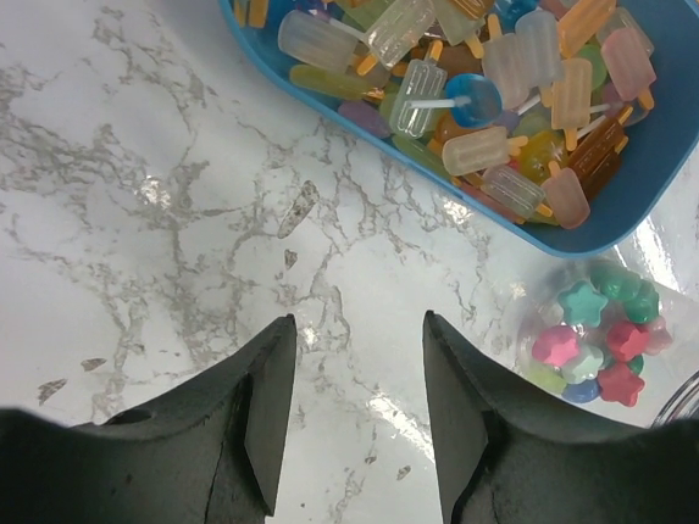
pixel (295, 28) depth value: 0.159 metres
sensor-to-marble table at pixel (150, 215) distance: 0.185 metres
more remote of pixel (558, 76) and pixel (192, 367): pixel (192, 367)
distance pixel (472, 193) to the marble table at pixel (150, 215): 0.128 metres
pixel (154, 218) camera depth: 0.185 metres
viewer distance to pixel (260, 84): 0.178 metres
